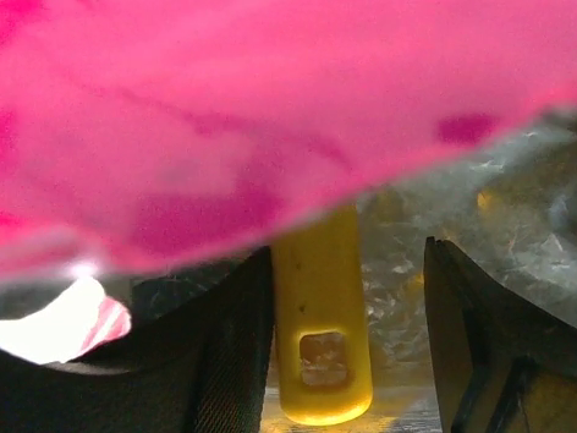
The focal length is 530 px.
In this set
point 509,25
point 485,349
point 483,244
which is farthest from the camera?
point 483,244

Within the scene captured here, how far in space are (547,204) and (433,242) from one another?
0.124 ft

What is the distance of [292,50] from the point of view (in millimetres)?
129

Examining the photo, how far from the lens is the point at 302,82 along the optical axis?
0.131 metres

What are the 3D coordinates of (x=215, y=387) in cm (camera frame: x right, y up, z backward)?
(-1.0, -2.4, -7.9)

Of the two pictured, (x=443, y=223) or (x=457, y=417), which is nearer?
(x=457, y=417)

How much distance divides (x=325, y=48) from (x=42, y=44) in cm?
6.8

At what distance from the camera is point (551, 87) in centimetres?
13.1

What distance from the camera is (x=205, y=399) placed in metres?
0.074

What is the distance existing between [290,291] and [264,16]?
0.067m

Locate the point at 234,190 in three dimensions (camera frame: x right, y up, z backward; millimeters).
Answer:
(-13, 7, -134)

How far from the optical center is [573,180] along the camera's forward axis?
144 millimetres

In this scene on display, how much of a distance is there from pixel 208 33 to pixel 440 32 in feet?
0.190

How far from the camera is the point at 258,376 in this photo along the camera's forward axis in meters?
0.114

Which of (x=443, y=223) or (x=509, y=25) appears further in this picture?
(x=443, y=223)

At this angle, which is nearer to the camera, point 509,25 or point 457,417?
point 457,417

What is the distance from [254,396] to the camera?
0.363ft

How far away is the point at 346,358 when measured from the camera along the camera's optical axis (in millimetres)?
122

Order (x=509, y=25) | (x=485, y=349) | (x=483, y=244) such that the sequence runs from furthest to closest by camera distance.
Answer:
1. (x=483, y=244)
2. (x=509, y=25)
3. (x=485, y=349)

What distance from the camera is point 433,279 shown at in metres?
0.129

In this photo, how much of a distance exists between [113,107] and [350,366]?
8.4cm

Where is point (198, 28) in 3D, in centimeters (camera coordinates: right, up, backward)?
(-2.2, 4.6, -13.0)

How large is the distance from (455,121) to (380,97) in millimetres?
21
